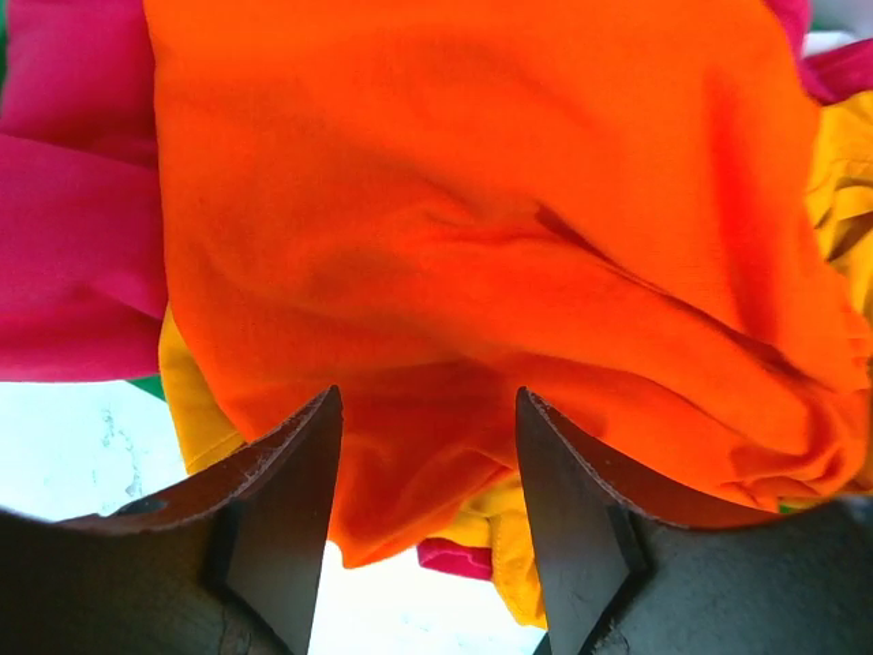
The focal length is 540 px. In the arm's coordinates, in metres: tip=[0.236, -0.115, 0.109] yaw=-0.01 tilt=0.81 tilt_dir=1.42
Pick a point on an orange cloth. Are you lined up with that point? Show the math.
Orange cloth: pixel (438, 205)
Going straight down, the gripper lands at: (424, 399)
Gap right in the picture ≈ 0.001 m
Gap up in the picture ≈ 0.052 m
Picture right, in the arm's axes = (cos(yaw), sin(yaw)) = (cos(-0.01), sin(-0.01)) = (1.000, -0.010)
Picture up, in the arm's axes = (-sin(yaw), cos(yaw)) = (0.010, 1.000)
Move = gap right × picture right + gap up × picture up = 0.001 × (1.000, -0.010) + 0.052 × (0.010, 1.000) = (0.002, 0.052) m
Goal = tip + move = (0.236, -0.115) + (0.002, 0.052) = (0.238, -0.063) m
Distance to move = √(0.002² + 0.052²) = 0.052 m
Lined up (within 0.02 m)? 0.052 ≥ 0.02, so no
